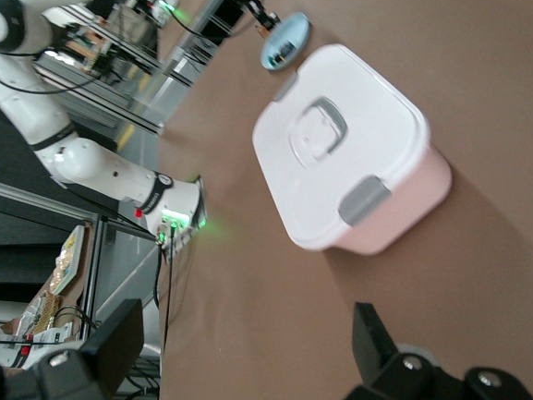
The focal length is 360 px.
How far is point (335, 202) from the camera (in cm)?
46.3
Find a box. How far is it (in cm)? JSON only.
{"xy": [346, 169], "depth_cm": 46.9}
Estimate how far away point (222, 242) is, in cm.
89.7
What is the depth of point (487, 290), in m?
0.427
